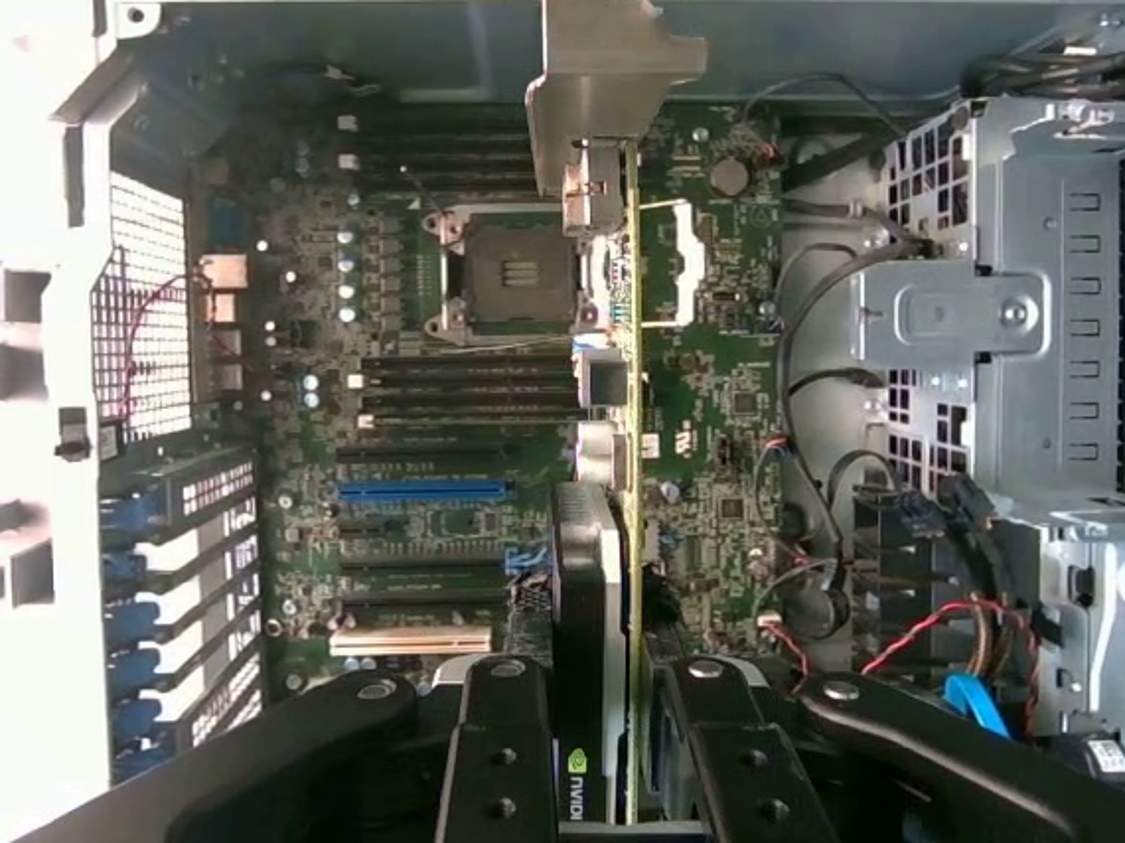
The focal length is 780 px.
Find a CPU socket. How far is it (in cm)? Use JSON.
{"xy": [508, 259], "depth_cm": 41.8}
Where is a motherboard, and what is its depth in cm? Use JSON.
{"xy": [403, 350], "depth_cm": 42.0}
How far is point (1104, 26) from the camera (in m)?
0.32
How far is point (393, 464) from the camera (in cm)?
42.1
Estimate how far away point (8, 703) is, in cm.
43.5
